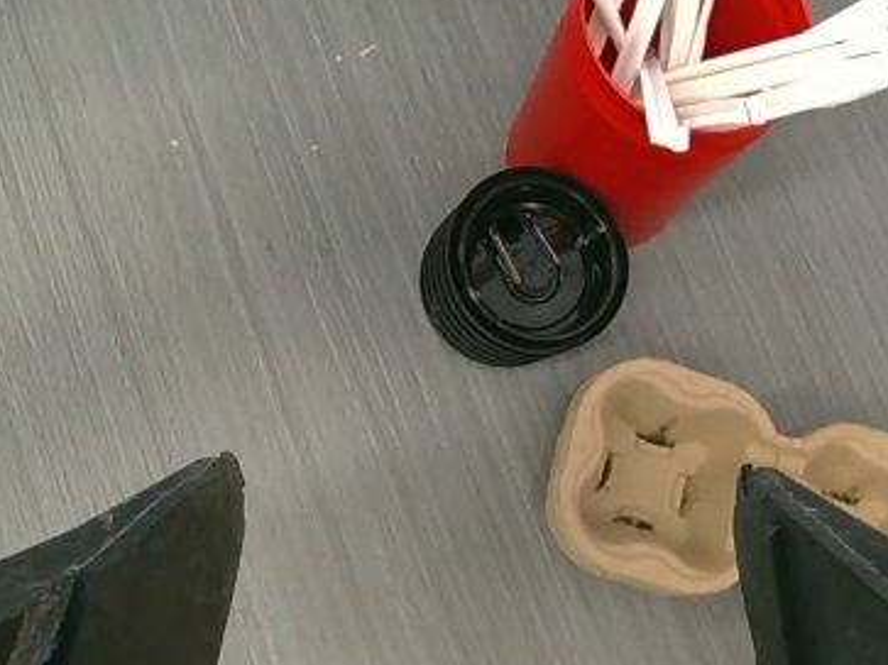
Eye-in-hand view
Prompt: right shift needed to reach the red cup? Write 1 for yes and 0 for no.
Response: 1

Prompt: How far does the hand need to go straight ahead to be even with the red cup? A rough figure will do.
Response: Close to 279 mm.

